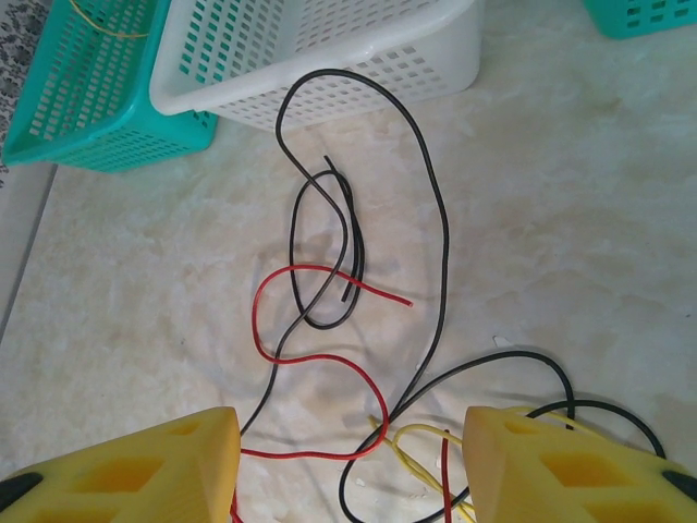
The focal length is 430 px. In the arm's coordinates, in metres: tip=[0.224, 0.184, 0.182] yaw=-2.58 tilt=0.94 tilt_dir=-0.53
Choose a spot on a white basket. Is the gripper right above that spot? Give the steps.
White basket: at (231, 55)
Where the gripper would land: (518, 422)
Error right in the image ≈ -0.188 m
Error up in the image ≈ 0.305 m
Image right, in the arm's axes = (cos(yaw), sin(yaw)) = (cos(-2.58), sin(-2.58)) = (-0.846, -0.533)
Image up, in the arm's axes = (-sin(yaw), cos(yaw)) = (0.533, -0.846)
Move = error right · image right + error up · image up = -0.188 · (-0.846, -0.533) + 0.305 · (0.533, -0.846) = (0.322, -0.158) m
New position = tip + move = (0.224, 0.184) + (0.322, -0.158) = (0.546, 0.026) m
Length of the move = √(0.322² + (-0.158)²) = 0.359 m
Lined up (within 0.02 m)? 0.359 ≥ 0.02, so no
